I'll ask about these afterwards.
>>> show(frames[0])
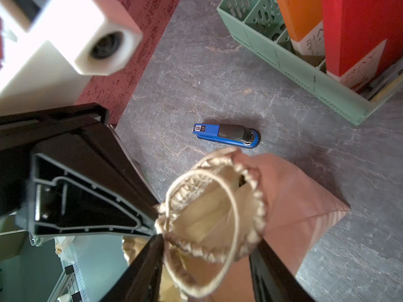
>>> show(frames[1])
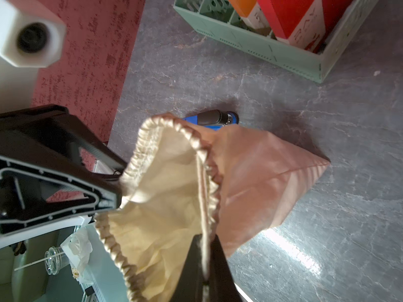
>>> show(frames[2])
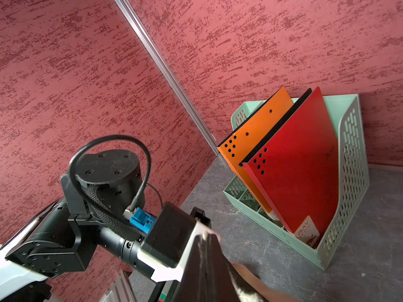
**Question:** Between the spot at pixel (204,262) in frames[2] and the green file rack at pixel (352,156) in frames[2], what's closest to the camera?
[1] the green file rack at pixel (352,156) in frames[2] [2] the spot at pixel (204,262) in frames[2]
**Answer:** 2

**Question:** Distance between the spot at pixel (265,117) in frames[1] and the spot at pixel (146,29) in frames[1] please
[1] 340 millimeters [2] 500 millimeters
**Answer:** 2

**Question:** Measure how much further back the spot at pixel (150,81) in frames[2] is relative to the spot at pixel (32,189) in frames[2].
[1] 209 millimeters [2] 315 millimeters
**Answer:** 1

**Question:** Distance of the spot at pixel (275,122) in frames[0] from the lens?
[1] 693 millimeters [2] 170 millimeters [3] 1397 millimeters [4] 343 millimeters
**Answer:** 4

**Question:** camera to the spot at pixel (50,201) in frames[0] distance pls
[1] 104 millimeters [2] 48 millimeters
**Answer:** 1

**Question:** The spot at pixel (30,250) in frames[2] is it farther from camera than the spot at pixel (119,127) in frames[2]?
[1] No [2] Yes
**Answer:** 1

